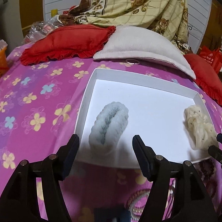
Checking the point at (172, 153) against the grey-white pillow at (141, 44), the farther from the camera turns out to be the grey-white pillow at (141, 44).
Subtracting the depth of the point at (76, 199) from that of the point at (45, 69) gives 6.6 inches.
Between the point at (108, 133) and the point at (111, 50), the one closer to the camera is the point at (108, 133).
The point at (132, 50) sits 12.1 inches from the camera.
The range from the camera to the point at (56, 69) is 10.9 inches.
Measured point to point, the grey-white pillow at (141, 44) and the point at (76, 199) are 17.1 inches apart.
